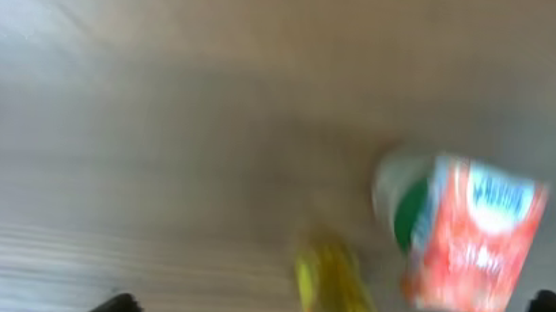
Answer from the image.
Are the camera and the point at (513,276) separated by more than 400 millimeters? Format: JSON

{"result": false}

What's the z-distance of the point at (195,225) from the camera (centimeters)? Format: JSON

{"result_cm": 31.8}

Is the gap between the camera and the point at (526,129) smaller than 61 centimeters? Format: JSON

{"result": true}

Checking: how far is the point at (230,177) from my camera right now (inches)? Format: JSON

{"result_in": 12.3}

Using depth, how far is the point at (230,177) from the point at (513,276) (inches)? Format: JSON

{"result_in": 7.4}

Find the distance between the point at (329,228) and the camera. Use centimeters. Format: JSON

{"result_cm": 31.9}

